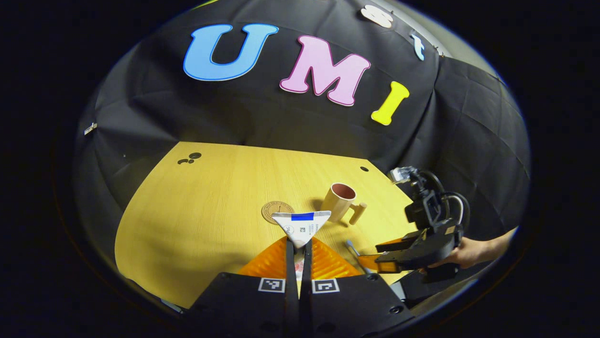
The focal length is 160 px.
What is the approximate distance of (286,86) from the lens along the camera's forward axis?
0.515 metres

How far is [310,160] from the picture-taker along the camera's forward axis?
0.742 meters

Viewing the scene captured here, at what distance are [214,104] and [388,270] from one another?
75.0 cm

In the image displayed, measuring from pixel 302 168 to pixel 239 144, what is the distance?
1.028 ft

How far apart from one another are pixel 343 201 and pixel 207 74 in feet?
2.102

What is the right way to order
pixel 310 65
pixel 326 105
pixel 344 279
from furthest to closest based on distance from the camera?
pixel 326 105, pixel 310 65, pixel 344 279

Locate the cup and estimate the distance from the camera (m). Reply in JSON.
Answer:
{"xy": [338, 201], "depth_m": 0.375}

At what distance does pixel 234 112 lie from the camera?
54.1 centimetres

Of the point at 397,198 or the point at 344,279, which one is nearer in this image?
the point at 344,279

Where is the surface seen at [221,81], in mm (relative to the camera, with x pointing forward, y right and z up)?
(417, -285, 361)

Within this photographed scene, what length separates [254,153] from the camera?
652 millimetres

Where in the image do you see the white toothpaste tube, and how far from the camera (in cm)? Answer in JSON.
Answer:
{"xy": [301, 224], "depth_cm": 12.0}

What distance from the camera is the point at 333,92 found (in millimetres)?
583

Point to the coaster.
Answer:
(275, 209)

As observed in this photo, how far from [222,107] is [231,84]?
112 mm

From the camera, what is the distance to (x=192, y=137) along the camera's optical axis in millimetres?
553

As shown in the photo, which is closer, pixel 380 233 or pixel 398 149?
pixel 380 233

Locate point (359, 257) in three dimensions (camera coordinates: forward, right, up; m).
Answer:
(0.288, 0.142, -0.236)

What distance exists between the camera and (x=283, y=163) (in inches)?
25.56

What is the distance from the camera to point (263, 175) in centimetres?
53.3
